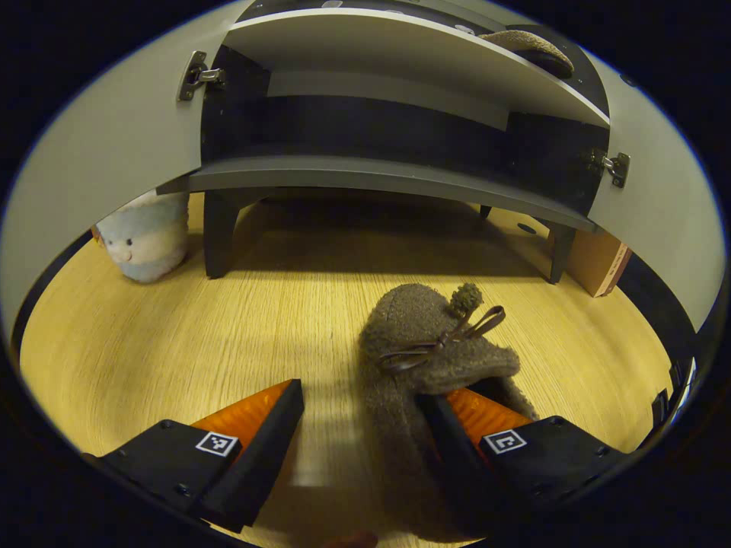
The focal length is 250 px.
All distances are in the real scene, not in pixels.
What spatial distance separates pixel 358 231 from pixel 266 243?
0.126 metres

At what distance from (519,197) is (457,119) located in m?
0.294

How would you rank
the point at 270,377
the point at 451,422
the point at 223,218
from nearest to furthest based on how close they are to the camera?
the point at 451,422 < the point at 270,377 < the point at 223,218

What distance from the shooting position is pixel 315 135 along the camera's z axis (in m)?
0.372

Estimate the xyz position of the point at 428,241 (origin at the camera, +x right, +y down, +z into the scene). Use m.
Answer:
(0.090, -0.053, 0.338)

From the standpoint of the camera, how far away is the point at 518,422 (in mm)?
73

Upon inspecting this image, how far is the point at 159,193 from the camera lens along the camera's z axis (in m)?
0.140

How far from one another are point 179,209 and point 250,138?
211 mm

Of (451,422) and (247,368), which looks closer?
(451,422)

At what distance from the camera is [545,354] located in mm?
185

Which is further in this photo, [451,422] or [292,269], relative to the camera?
[292,269]

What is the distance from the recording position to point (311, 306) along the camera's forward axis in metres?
0.207

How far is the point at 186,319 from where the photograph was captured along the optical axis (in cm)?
16.8

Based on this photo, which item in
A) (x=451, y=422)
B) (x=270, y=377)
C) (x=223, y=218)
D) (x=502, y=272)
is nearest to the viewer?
(x=451, y=422)

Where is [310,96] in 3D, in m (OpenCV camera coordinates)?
(-0.093, -0.353, 0.308)

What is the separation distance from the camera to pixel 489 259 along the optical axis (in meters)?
0.321

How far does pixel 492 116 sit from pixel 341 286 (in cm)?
48.3

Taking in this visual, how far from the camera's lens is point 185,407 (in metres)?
0.106

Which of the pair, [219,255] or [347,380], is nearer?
[347,380]

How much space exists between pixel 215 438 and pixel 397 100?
0.514 metres

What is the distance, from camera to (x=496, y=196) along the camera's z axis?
0.610 feet

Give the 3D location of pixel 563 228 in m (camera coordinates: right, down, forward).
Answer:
(0.280, -0.074, 0.253)

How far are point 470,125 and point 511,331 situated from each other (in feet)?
1.404
